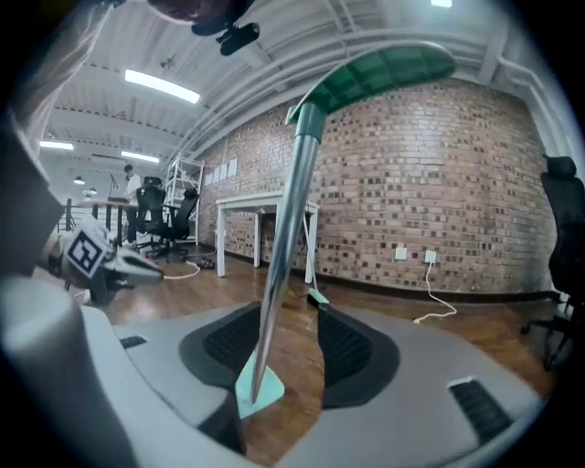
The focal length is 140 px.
**Estimate the distance between the camera and the point at (x=201, y=221).**
The point at (x=201, y=221) sits about 2.58 m away.

**Could you estimate how far the point at (x=228, y=182) is from the camera?**
Around 2.04 m.

**The point at (x=192, y=246) from the point at (x=228, y=182), distance?**
It's about 1.51 m.

**distance from camera to the point at (x=331, y=292)?**
The camera is 1.08 m from the point at (x=331, y=292).

